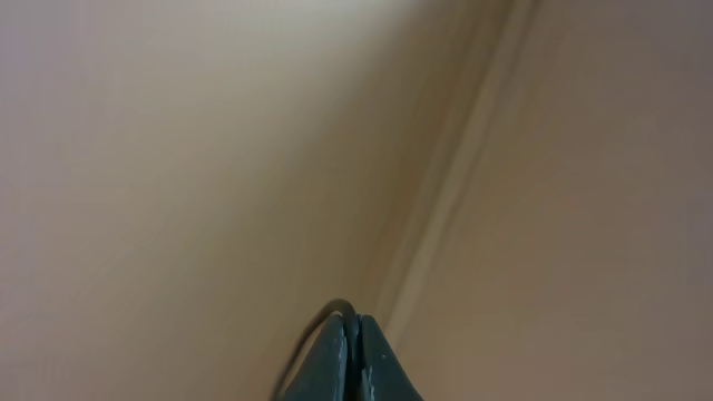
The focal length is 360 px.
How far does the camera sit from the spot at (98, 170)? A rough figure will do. Approximately 26 cm
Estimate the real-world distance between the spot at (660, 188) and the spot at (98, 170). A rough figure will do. Approximately 42 cm
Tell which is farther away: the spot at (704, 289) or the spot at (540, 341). The spot at (540, 341)
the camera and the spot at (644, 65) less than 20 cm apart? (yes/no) No
